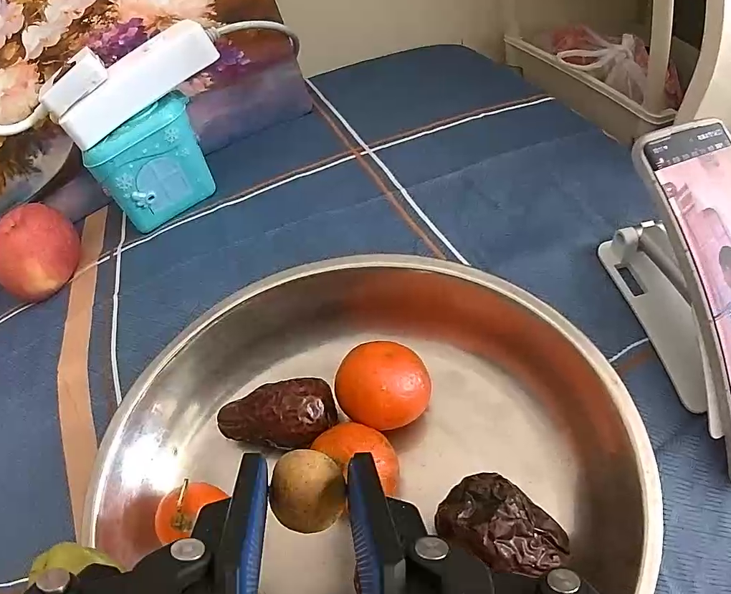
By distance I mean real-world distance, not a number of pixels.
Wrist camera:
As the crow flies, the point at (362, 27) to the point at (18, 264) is 394 mm.
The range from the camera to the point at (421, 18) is 412 mm.
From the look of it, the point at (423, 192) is 278 mm from the camera.
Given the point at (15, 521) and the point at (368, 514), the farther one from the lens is the point at (15, 521).
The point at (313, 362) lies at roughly 208 mm from the camera.
